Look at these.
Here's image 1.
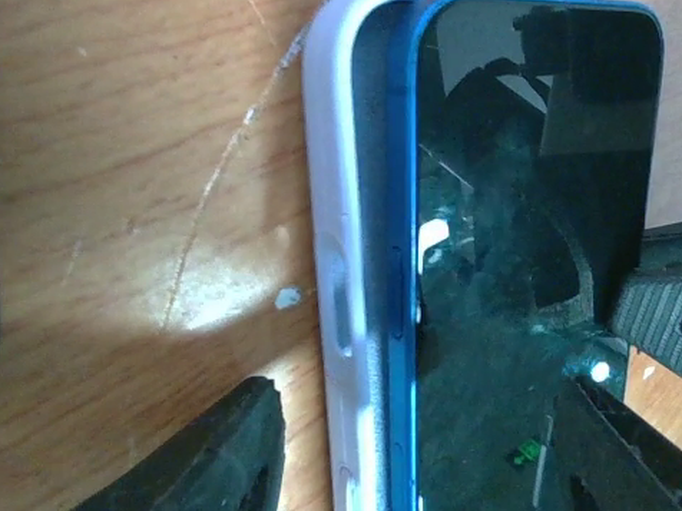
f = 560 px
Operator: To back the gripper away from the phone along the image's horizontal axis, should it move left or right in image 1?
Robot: Left
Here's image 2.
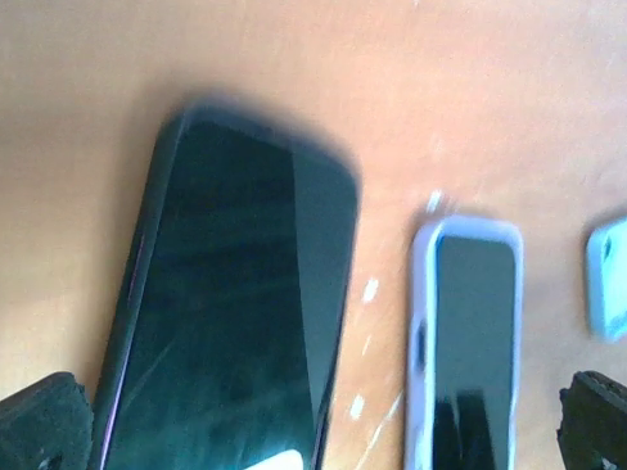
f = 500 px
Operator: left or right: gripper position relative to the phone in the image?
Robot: Right
